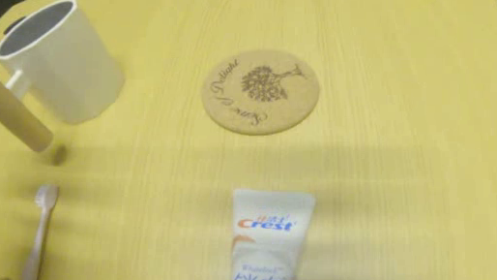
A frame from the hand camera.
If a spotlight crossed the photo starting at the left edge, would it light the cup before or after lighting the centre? Before.
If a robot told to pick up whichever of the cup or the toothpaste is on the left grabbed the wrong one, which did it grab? The toothpaste.
